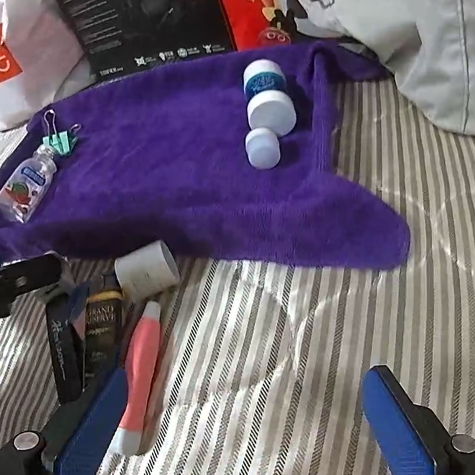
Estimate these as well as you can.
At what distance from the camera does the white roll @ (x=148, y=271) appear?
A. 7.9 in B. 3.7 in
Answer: A. 7.9 in
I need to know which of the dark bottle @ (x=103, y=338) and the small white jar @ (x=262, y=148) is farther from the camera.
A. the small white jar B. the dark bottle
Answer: A. the small white jar
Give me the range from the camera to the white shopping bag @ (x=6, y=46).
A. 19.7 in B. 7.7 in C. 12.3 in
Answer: C. 12.3 in
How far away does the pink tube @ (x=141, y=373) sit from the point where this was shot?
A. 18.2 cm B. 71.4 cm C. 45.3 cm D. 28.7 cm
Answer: A. 18.2 cm
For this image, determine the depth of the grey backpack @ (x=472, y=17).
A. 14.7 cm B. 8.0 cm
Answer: A. 14.7 cm
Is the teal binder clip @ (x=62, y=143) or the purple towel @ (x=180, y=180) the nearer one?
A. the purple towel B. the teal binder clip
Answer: A. the purple towel
